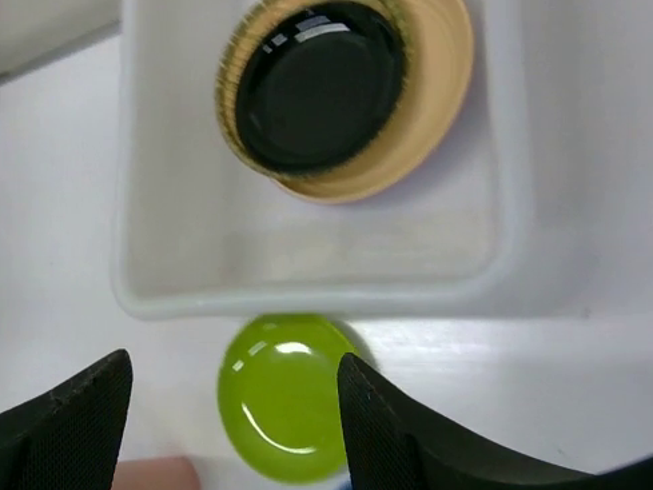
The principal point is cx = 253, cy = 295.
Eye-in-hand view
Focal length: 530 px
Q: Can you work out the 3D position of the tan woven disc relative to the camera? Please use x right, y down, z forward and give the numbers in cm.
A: -2.0, -18.3, 48.1
